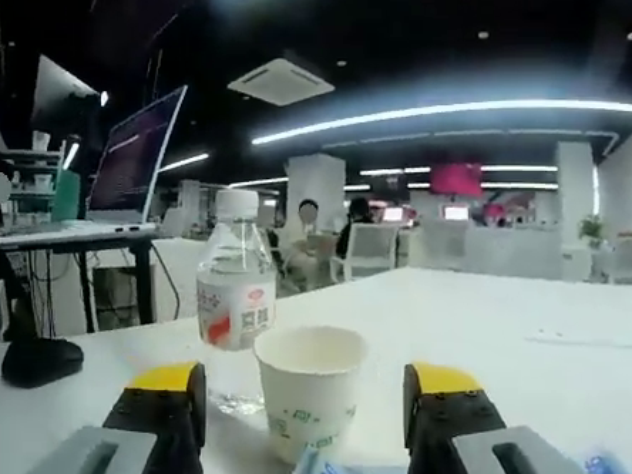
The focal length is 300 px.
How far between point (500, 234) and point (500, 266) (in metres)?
0.142

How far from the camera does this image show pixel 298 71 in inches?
116.90

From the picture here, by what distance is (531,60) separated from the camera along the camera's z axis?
87.15 inches

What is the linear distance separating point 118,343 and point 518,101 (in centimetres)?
449.4

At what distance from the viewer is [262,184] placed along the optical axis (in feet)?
17.220

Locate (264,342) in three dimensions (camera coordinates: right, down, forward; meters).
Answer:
(-0.032, 0.066, 0.178)

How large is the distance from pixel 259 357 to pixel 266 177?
17.369ft

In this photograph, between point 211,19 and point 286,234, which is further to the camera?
point 286,234

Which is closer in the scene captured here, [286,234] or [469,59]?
[469,59]

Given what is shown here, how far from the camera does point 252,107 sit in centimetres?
416.8

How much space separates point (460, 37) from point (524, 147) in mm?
3236

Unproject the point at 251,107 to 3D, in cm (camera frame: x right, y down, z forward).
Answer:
(-95.1, -193.9, 416.5)

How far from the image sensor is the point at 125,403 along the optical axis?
0.063 m

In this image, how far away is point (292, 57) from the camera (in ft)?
9.092

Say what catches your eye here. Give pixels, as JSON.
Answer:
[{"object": "water bottle", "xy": [234, 313]}]

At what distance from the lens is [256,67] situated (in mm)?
3009

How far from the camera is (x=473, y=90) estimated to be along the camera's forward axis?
3.191 meters

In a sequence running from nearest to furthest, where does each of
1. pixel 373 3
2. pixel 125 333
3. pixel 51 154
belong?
pixel 125 333 → pixel 373 3 → pixel 51 154
